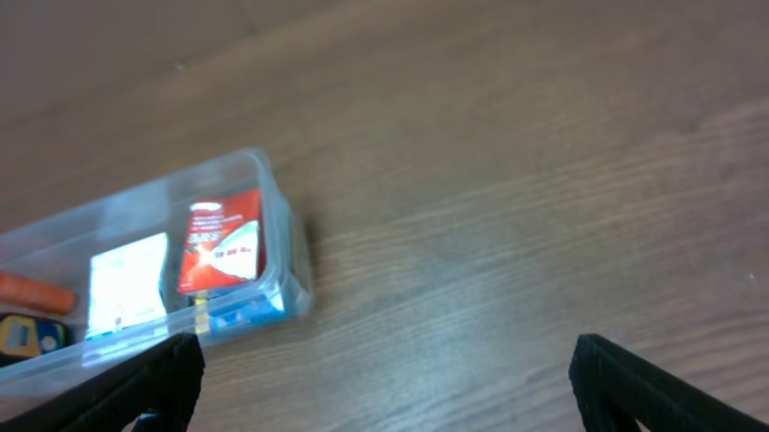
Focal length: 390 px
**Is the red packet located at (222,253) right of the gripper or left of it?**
left

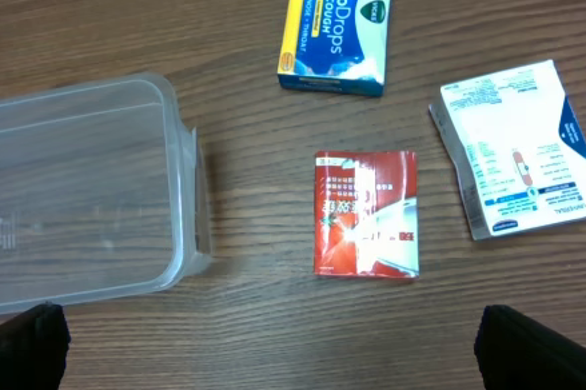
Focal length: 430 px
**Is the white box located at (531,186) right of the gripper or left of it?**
right

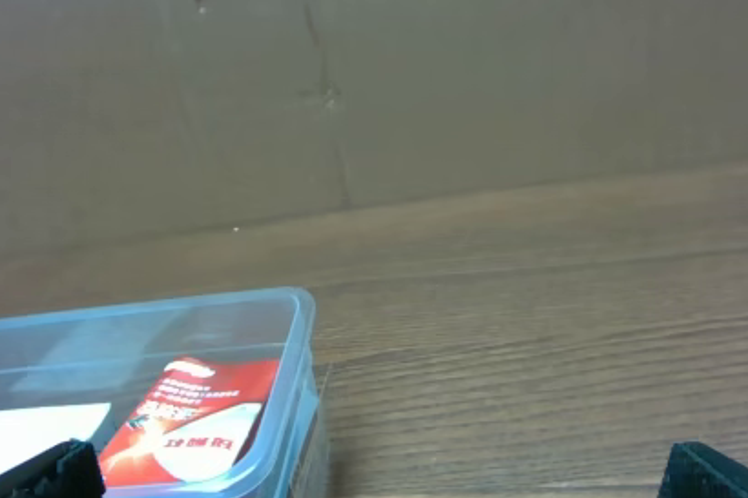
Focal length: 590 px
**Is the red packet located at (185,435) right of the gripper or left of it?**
left

